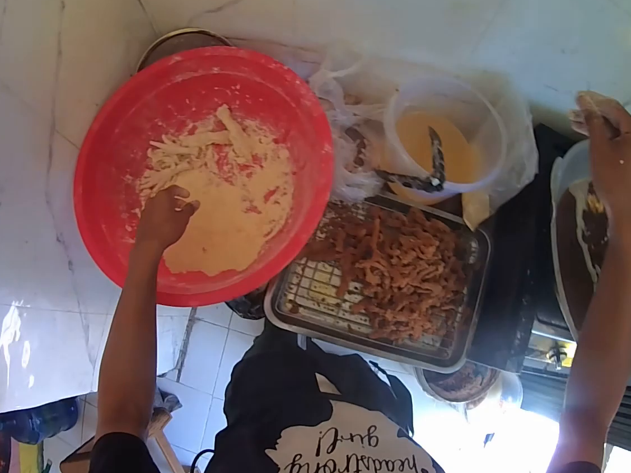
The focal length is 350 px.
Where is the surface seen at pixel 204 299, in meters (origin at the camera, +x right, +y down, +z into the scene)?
(-0.154, 0.087, 0.456)

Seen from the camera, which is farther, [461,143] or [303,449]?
[461,143]

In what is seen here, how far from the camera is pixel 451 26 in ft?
1.430

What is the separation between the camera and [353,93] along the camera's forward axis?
0.661m

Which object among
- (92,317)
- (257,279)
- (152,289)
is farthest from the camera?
(92,317)

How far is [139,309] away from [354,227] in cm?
40.6

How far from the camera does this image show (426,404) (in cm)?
122.5

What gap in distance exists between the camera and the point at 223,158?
658 mm

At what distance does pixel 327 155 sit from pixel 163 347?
960mm

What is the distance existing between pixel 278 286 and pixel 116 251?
0.291 meters

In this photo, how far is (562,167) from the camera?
430 mm

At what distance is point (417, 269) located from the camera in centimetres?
55.3

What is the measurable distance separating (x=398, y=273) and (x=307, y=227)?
185 millimetres

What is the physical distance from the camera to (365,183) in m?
0.601

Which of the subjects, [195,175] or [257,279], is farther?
[195,175]

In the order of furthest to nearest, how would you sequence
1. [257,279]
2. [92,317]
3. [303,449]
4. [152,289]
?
[92,317] > [257,279] > [152,289] > [303,449]

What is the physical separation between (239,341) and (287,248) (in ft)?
2.989

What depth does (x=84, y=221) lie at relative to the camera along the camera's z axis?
1.578 ft

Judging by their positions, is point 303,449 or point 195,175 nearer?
point 303,449

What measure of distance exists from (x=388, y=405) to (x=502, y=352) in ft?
0.659

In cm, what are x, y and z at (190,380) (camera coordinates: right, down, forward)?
(-48.5, 56.5, 120.0)

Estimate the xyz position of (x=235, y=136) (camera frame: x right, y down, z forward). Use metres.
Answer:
(-0.158, -0.197, 0.646)

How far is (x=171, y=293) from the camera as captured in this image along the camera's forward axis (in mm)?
451
